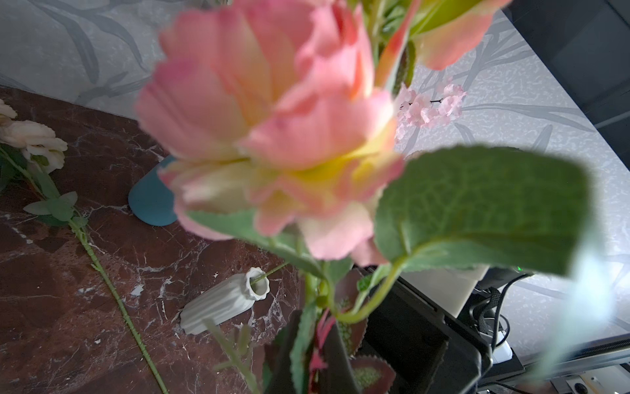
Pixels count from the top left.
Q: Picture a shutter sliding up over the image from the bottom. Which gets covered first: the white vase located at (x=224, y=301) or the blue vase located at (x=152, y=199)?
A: the white vase
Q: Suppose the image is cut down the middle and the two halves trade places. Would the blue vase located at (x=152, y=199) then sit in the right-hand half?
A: yes
